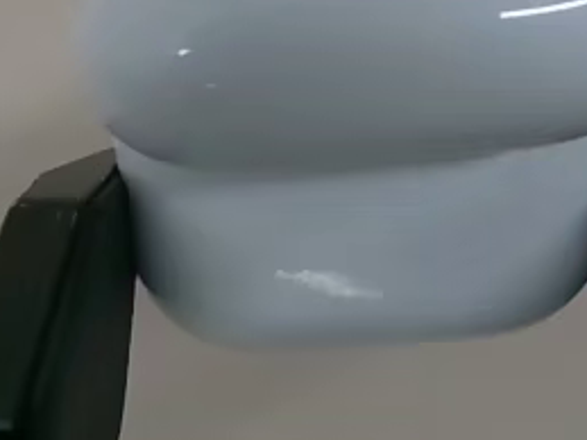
- Work out how far the case at <375, 105> is from the surface at <581, 216>.
- Best guess: 27mm.
- Guess how far the surface at <538, 293> is from the lens.
- Roughly 90mm from the viewpoint.
- The case at <375, 105> is less than 58mm from camera, true? (Y/N)
- N
